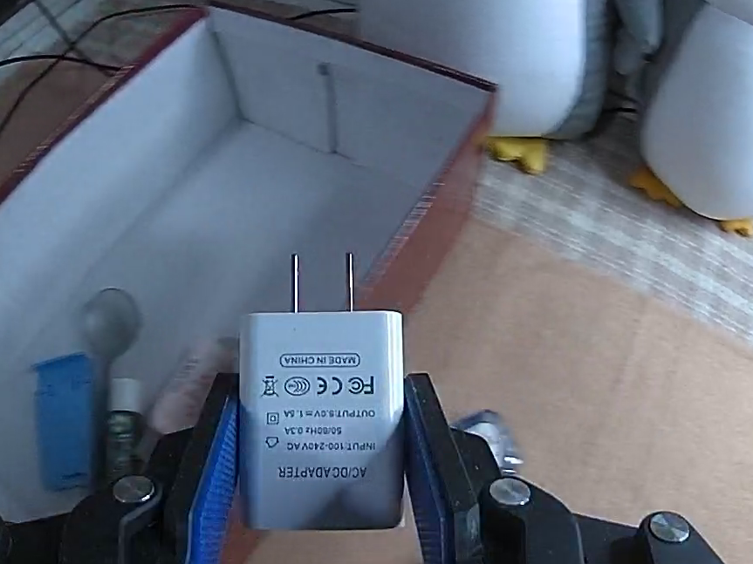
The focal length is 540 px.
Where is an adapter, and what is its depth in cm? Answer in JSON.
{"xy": [319, 377], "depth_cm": 10.7}
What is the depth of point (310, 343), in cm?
11.0
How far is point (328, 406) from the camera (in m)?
0.105
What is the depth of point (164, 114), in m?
0.324
